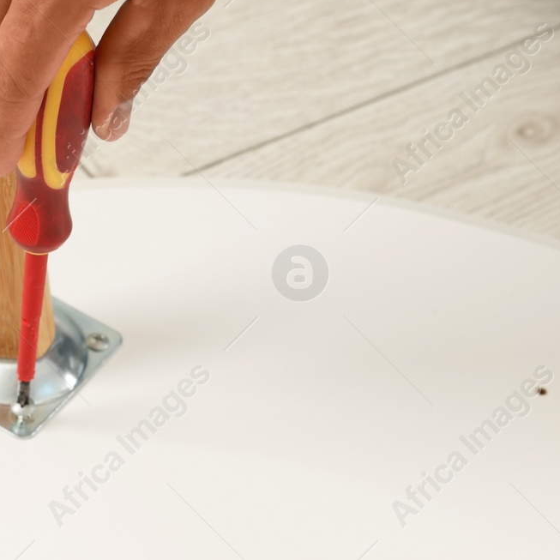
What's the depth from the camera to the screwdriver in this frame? 76.9 centimeters
